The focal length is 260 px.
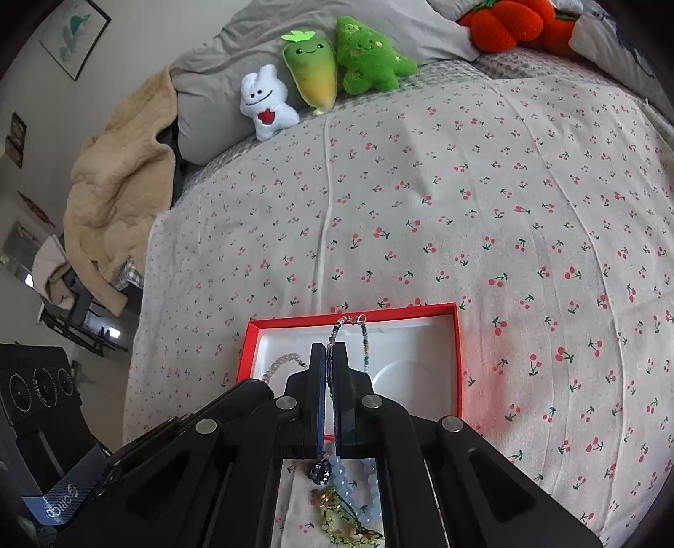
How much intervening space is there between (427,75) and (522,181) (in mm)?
383

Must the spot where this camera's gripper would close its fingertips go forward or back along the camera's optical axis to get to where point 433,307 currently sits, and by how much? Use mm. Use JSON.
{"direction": "forward", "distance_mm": 36}

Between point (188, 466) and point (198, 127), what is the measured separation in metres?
0.85

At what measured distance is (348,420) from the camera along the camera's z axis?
0.243 feet

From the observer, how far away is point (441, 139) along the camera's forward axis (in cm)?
27.9

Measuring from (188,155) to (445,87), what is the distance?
2.592 feet

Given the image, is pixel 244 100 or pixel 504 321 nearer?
pixel 504 321

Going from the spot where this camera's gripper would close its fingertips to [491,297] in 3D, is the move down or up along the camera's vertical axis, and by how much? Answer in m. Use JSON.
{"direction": "up", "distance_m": 0.026}

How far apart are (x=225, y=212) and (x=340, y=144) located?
0.24 m

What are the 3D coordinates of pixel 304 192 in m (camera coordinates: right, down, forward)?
(-0.038, -0.139, 0.369)

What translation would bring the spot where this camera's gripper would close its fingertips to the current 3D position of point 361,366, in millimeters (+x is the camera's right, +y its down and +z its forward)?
(23, 26, 62)

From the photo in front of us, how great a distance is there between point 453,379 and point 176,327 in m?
0.43

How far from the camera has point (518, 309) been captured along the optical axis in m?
0.18

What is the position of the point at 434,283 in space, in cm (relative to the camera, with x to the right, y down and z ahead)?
(9.7, -0.1, 22.5)

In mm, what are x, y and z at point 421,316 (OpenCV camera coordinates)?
(66, 23, 179)

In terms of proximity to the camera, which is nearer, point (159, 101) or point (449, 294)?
point (449, 294)

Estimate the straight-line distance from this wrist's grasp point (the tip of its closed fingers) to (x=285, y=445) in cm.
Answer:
6.6

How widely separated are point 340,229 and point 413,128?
7.08 inches

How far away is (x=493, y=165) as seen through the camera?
243 mm

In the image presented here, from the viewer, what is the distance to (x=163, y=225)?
61.8 centimetres

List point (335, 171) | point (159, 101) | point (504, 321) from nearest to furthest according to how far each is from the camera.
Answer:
point (504, 321)
point (335, 171)
point (159, 101)

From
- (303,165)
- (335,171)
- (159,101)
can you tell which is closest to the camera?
(335,171)

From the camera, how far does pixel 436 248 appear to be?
233mm

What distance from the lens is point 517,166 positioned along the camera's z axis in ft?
0.75

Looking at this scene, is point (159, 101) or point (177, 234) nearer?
point (177, 234)

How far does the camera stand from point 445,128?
0.28 metres

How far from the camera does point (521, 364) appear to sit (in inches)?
6.12
